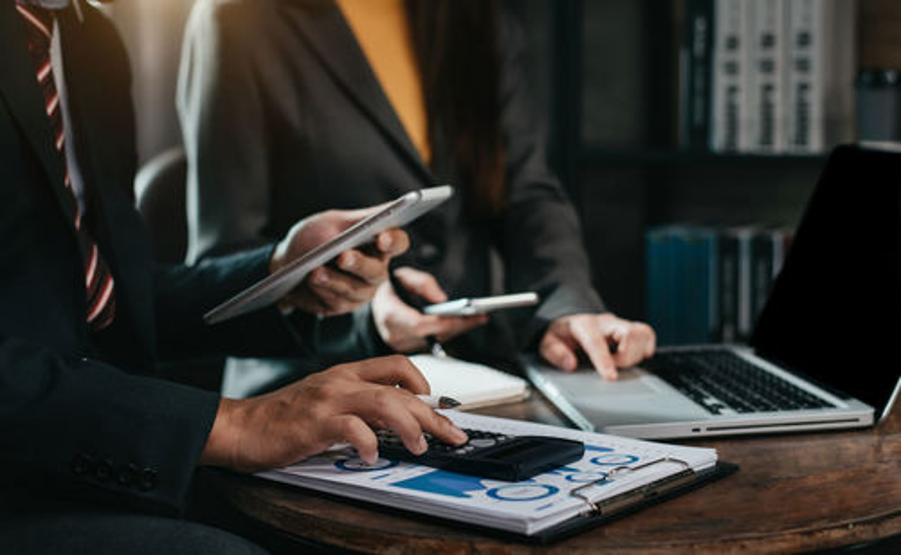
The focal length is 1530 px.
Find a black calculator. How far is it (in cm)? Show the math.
Position in the image: (487, 454)
Endpoints: (379, 451), (581, 456)
Size in pixels = √((581 − 379)² + (456 − 451)²) = 202 px
Real size ≈ 13.2 cm
Depth = focal length × real size ÷ size in pixels = 1530 × 13.2 ÷ 202 = 100.0 cm
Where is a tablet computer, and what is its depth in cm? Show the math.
Position in the image: (328, 253)
Endpoints: (206, 321), (449, 186)
Size in pixels = √((449 − 206)² + (321 − 186)²) = 278 px
Real size ≈ 21.1 cm
Depth = focal length × real size ÷ size in pixels = 1530 × 21.1 ÷ 278 = 116.1 cm
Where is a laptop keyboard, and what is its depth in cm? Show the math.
Position in the image: (730, 382)
Endpoints: (644, 363), (831, 406)
Size in pixels = √((831 − 644)² + (406 − 363)²) = 192 px
Real size ≈ 15.7 cm
Depth = focal length × real size ÷ size in pixels = 1530 × 15.7 ÷ 192 = 125.1 cm
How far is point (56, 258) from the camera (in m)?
1.153
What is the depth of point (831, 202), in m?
1.378
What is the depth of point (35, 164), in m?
1.150
